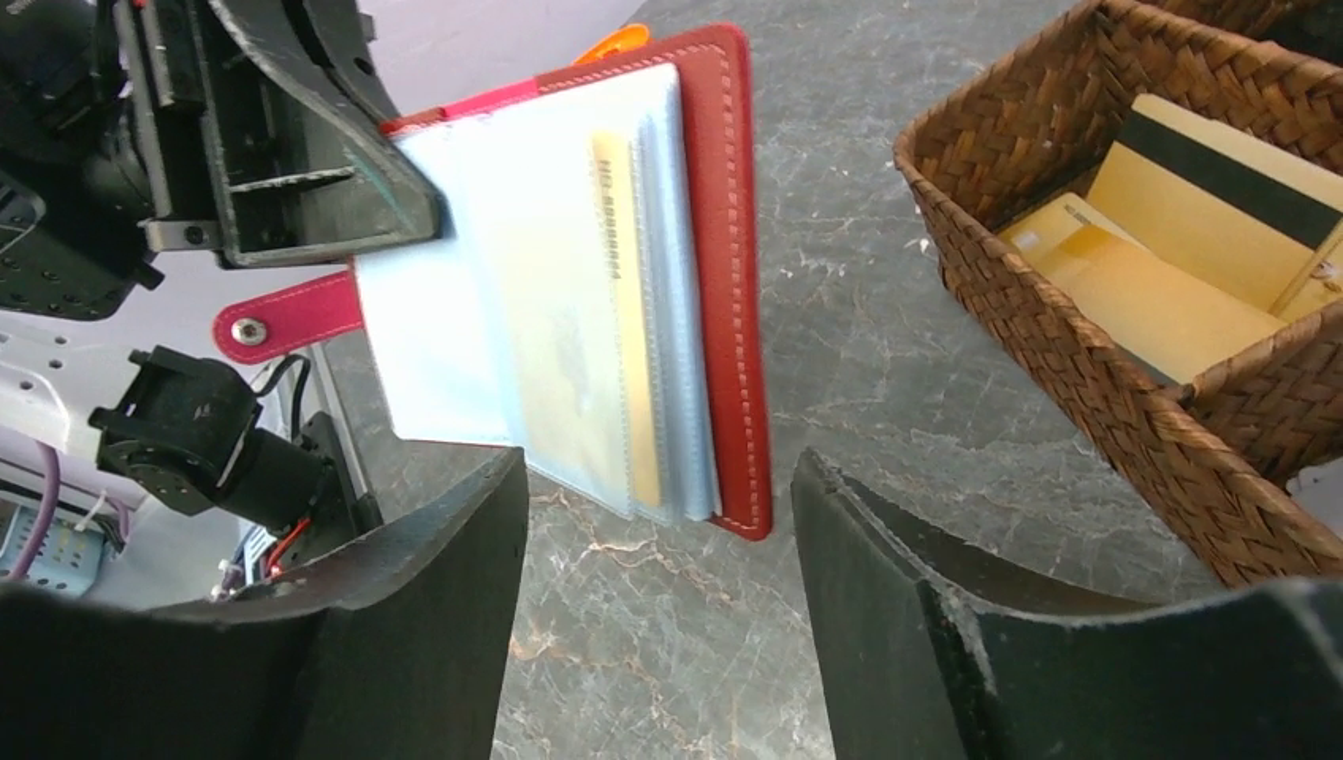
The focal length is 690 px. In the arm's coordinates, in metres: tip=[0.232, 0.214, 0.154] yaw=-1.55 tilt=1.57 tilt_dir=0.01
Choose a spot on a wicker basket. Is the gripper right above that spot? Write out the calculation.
Wicker basket: pixel (1004, 149)
Where the gripper would land: (669, 466)
Gap right in the image: about 0.105 m
Gap up in the image: about 0.172 m
Image right, in the arm's axes = (cos(yaw), sin(yaw)) = (cos(-1.55), sin(-1.55)) = (0.021, -1.000)
Image up, in the arm's axes = (-sin(yaw), cos(yaw)) = (1.000, 0.021)
Move = gap right * image right + gap up * image up = 0.105 * (0.021, -1.000) + 0.172 * (1.000, 0.021) = (0.174, -0.101) m
New position = tip + move = (0.232, 0.214) + (0.174, -0.101) = (0.406, 0.113) m
Length of the move = sqrt(0.174^2 + (-0.101)^2) = 0.201 m
Lined up (within 0.02 m)? 0.201 >= 0.02, so no
